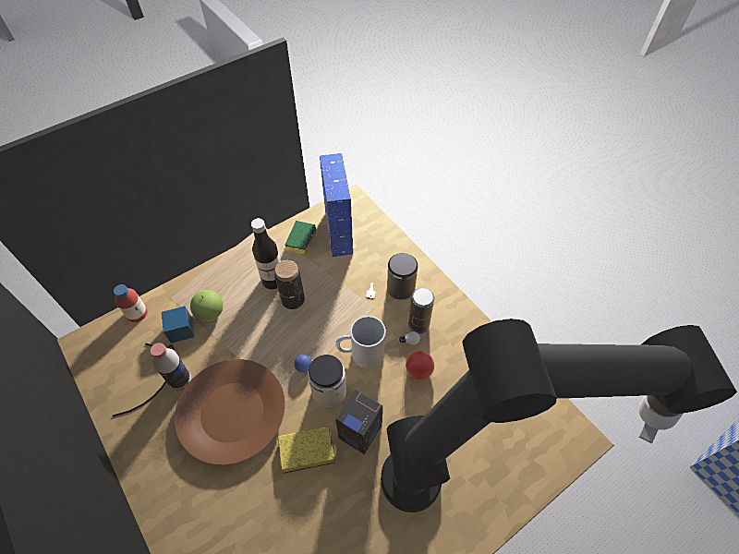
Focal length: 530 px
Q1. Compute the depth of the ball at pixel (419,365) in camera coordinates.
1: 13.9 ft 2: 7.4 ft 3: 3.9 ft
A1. 3

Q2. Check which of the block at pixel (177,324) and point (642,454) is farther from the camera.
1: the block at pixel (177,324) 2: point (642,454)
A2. 2

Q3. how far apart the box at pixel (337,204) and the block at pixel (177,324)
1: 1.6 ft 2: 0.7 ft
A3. 1

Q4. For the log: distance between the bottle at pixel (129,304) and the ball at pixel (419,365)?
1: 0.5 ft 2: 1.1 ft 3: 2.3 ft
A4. 3

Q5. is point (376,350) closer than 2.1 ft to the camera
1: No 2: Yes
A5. 1

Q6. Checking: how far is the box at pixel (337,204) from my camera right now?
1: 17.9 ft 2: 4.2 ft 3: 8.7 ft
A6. 2

